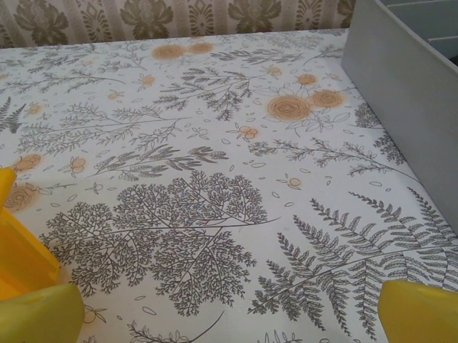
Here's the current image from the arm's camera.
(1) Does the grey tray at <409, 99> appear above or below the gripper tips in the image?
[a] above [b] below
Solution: [a] above
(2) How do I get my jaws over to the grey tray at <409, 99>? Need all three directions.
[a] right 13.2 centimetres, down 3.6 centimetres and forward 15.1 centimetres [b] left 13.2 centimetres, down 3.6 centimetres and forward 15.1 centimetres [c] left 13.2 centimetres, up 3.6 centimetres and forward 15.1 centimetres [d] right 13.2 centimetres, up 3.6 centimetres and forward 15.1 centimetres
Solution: [d] right 13.2 centimetres, up 3.6 centimetres and forward 15.1 centimetres
